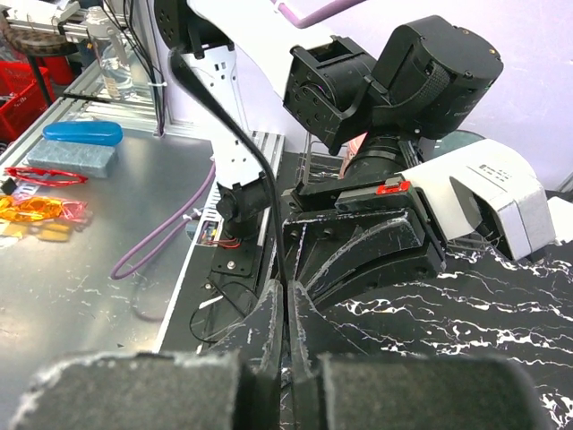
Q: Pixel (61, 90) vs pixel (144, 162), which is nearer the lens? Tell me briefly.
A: Looking at pixel (61, 90) and pixel (144, 162), what sits nearer the lens is pixel (144, 162).
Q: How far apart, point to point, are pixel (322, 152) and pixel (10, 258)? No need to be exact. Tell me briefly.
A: The distance separating pixel (322, 152) and pixel (10, 258) is roughly 646 millimeters.
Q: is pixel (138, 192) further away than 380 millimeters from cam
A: yes
